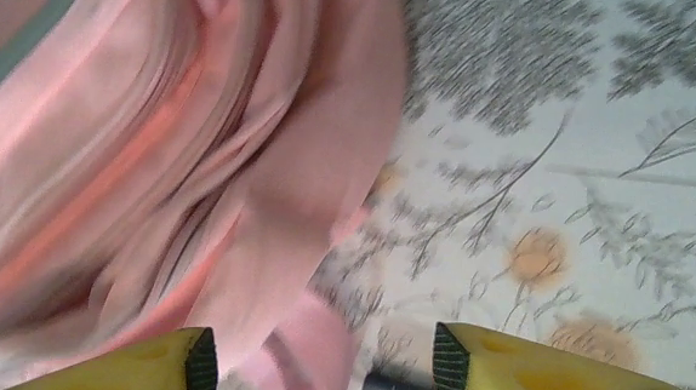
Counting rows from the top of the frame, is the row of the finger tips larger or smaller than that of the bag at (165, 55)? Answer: larger
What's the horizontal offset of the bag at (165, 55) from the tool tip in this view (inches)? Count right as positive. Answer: -2.2
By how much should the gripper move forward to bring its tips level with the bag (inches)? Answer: 3.9
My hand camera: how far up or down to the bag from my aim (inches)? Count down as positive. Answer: -1.4
